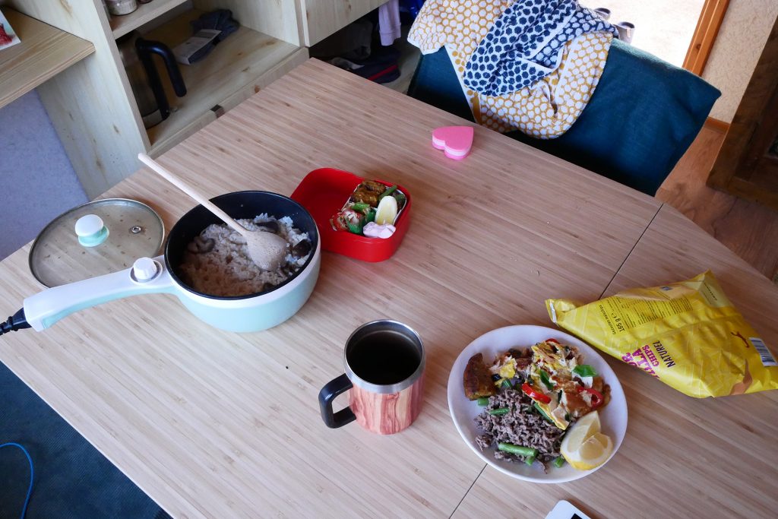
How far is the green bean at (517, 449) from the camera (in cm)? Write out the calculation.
Edges: (497, 446), (537, 454)
True size ≈ 5.1 cm
Size in pixels = √((537 - 497)² + (454 - 446)²) = 41 px
Focal length ≈ 620 px
Distance = focal length × true size / size in pixels = 620 × 5.1 / 41 = 77.1 cm
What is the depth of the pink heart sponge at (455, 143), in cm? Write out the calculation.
Edges: (432, 141), (473, 141)
True size ≈ 7.8 cm
Size in pixels = 473 - 432 = 41 px
Distance = focal length × true size / size in pixels = 620 × 7.8 / 41 = 118.0 cm
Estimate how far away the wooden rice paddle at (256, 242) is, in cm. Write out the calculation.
Edges: (138, 159), (287, 250)
True size ≈ 25.2 cm
Size in pixels = √((287 - 138)² + (250 - 159)²) = 175 px
Distance = focal length × true size / size in pixels = 620 × 25.2 / 175 = 89.3 cm
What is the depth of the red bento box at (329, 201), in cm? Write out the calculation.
Edges: (290, 196), (407, 228)
True size ≈ 20.9 cm
Size in pixels = √((407 - 290)² + (228 - 196)²) = 121 px
Distance = focal length × true size / size in pixels = 620 × 20.9 / 121 = 107.1 cm
